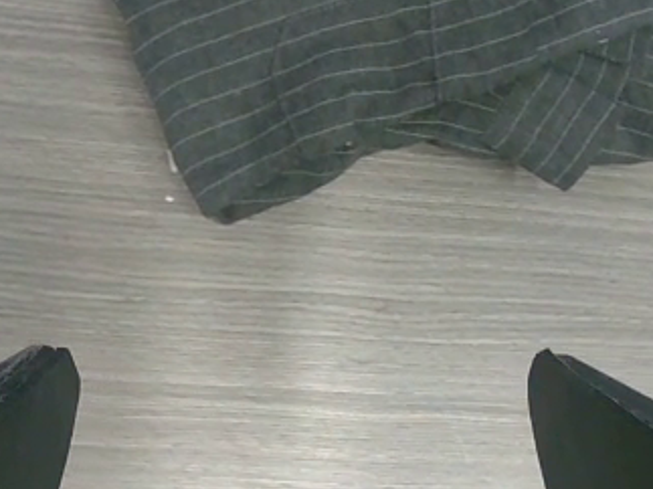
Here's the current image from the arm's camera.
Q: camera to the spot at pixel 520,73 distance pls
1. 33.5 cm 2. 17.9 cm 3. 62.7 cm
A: 1. 33.5 cm
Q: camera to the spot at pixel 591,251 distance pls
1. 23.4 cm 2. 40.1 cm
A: 2. 40.1 cm
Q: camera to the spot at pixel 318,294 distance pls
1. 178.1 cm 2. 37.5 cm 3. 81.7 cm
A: 2. 37.5 cm
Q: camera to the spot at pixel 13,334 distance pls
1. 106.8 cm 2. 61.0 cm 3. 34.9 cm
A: 3. 34.9 cm
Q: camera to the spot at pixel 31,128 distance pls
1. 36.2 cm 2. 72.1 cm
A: 1. 36.2 cm
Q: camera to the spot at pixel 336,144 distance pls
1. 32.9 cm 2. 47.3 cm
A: 1. 32.9 cm
